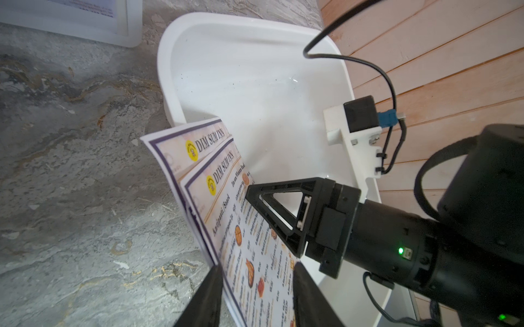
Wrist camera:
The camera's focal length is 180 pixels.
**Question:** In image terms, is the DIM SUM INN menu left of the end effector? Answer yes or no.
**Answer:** Yes

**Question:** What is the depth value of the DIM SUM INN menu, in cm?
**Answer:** 11.7 cm

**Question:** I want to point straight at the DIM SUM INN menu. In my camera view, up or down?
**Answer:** Up

